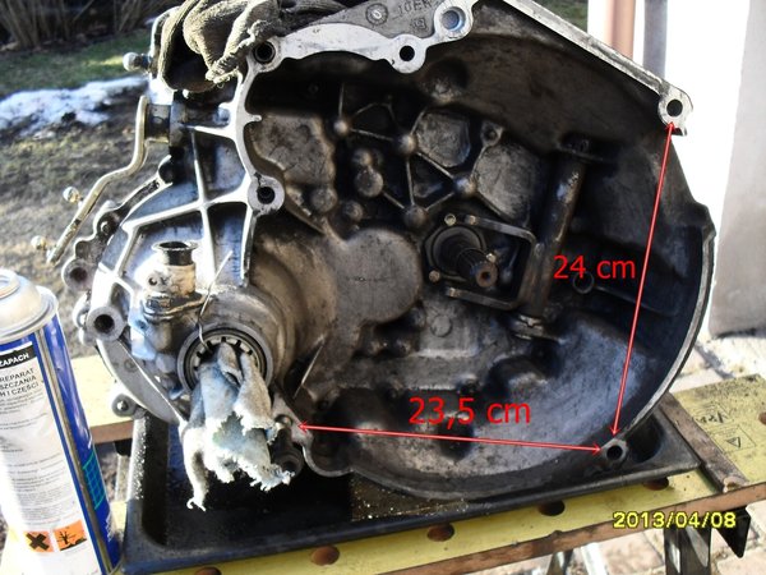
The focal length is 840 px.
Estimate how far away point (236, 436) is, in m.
0.509
